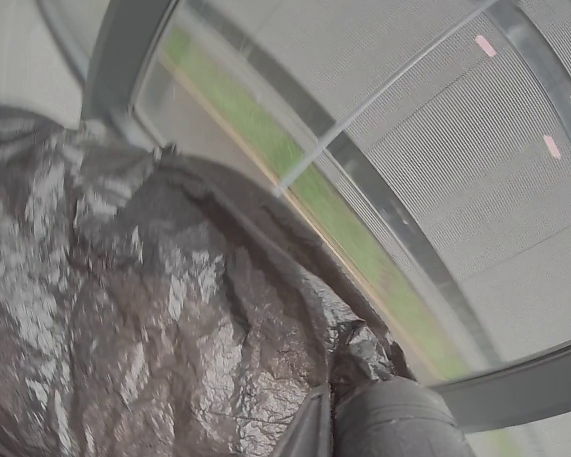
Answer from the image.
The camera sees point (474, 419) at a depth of 45.5 centimetres.
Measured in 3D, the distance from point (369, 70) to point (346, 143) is 15.6 centimetres.
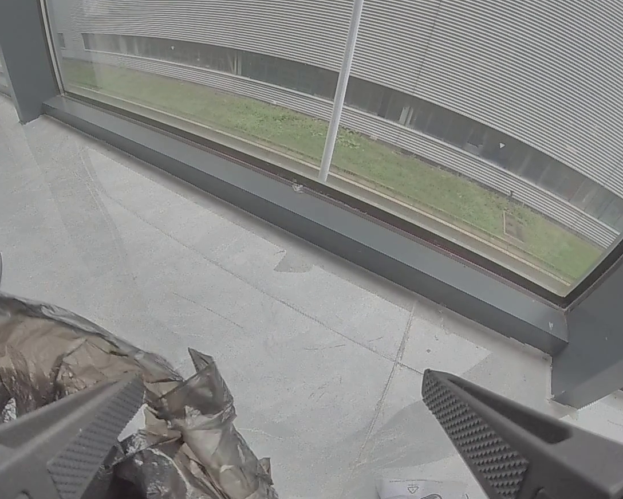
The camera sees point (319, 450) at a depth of 30.0 centimetres.
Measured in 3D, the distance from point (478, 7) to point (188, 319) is 52.2 centimetres.
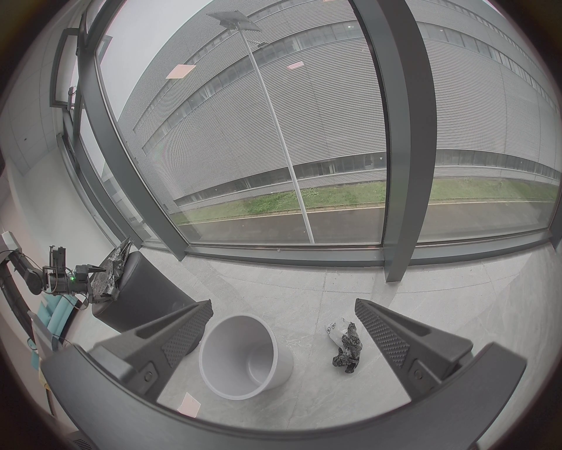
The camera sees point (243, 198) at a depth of 68.6 centimetres.
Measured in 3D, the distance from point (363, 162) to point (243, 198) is 51.5 centimetres.
